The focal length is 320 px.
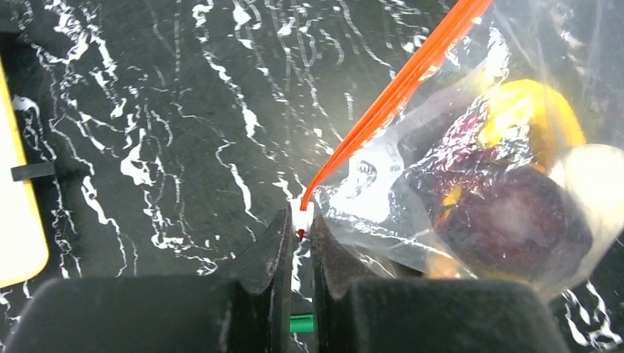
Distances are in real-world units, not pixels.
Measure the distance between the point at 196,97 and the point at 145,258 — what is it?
16.8 centimetres

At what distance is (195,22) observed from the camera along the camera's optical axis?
32.2 centimetres

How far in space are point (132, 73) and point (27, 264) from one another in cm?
20.1

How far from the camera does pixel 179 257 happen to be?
12.28 inches

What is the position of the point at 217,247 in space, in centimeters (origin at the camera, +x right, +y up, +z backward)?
(-8.7, -6.7, -31.1)

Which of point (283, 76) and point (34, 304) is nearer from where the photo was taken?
point (34, 304)

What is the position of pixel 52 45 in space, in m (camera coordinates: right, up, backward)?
(-0.263, 0.139, -0.325)

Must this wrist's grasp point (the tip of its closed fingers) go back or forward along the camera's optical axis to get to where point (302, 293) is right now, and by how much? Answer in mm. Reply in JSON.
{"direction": "forward", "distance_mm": 157}

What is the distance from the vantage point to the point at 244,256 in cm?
9.4

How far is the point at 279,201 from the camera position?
0.312 metres

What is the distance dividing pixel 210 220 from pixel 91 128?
15.5cm

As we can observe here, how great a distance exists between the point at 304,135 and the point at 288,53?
0.085 meters

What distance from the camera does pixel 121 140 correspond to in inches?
12.55

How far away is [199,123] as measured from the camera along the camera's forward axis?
12.49 inches

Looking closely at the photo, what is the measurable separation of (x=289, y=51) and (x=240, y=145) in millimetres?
106

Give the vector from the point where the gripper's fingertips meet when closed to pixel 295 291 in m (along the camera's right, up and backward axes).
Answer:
(-0.008, -0.089, -0.157)

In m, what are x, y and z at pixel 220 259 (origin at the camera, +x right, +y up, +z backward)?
(-0.084, -0.078, -0.311)

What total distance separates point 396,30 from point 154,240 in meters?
0.319

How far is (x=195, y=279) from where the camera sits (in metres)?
0.034

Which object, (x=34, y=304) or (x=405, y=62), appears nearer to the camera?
(x=34, y=304)

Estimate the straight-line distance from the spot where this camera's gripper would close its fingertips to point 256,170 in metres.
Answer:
0.173

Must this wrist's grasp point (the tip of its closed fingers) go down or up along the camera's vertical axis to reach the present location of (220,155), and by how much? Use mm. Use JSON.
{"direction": "up", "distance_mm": 43}

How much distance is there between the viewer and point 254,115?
0.316 m

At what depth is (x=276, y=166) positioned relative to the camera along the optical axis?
0.313 m

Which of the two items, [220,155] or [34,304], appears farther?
[220,155]
